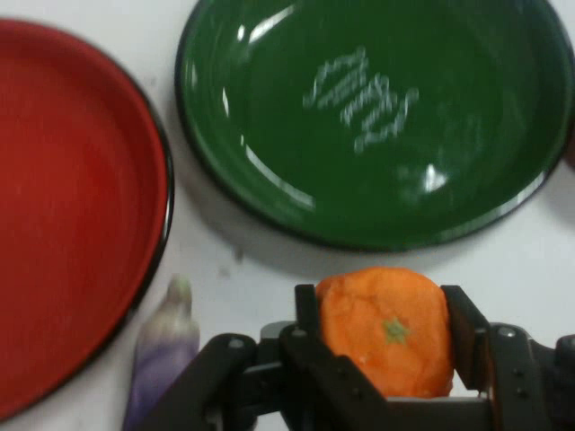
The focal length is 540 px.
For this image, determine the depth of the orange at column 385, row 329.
around 15.6 centimetres
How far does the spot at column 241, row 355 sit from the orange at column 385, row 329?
around 4.8 centimetres
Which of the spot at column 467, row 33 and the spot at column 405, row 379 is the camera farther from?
the spot at column 467, row 33
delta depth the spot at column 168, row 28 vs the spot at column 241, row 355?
around 21.9 centimetres
